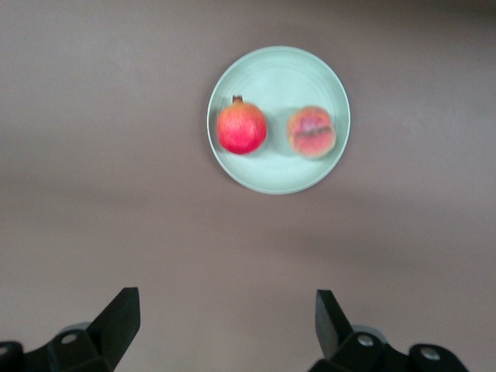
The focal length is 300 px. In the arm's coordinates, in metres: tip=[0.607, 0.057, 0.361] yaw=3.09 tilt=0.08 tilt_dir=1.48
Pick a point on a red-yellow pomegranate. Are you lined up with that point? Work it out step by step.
Red-yellow pomegranate: pixel (242, 123)
Going straight down, the gripper lands at: (241, 183)
Gap right in the picture ≈ 0.003 m
Gap up in the picture ≈ 0.096 m
Picture right, in the arm's axes = (cos(yaw), sin(yaw)) = (cos(3.09), sin(3.09)) = (-0.999, 0.052)
Picture up, in the arm's axes = (-sin(yaw), cos(yaw)) = (-0.052, -0.999)
Move = gap right × picture right + gap up × picture up = 0.003 × (-0.999, 0.052) + 0.096 × (-0.052, -0.999) = (-0.008, -0.096) m
New position = tip + move = (0.607, 0.057) + (-0.008, -0.096) = (0.599, -0.039) m
Distance to move = √((-0.008)² + (-0.096)²) = 0.096 m
Lined up (within 0.02 m)? 0.096 ≥ 0.02, so no
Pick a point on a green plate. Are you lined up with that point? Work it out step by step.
Green plate: pixel (281, 79)
Going straight down, the gripper lands at: (241, 183)
Gap right in the picture ≈ 0.067 m
Gap up in the picture ≈ 0.166 m
Picture right, in the arm's axes = (cos(yaw), sin(yaw)) = (cos(3.09), sin(3.09)) = (-0.999, 0.052)
Picture up, in the arm's axes = (-sin(yaw), cos(yaw)) = (-0.052, -0.999)
Move = gap right × picture right + gap up × picture up = 0.067 × (-0.999, 0.052) + 0.166 × (-0.052, -0.999) = (-0.076, -0.162) m
New position = tip + move = (0.607, 0.057) + (-0.076, -0.162) = (0.531, -0.105) m
Distance to move = √((-0.076)² + (-0.162)²) = 0.179 m
Lined up (within 0.02 m)? 0.179 ≥ 0.02, so no
